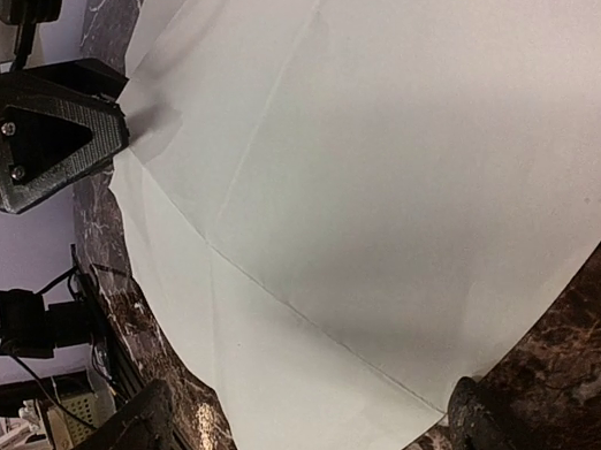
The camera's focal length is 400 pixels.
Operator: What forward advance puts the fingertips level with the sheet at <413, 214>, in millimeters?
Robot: Approximately 31 millimeters
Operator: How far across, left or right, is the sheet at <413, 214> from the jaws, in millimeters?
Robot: 28 millimeters to the right
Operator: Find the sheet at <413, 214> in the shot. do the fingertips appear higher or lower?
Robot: Lower
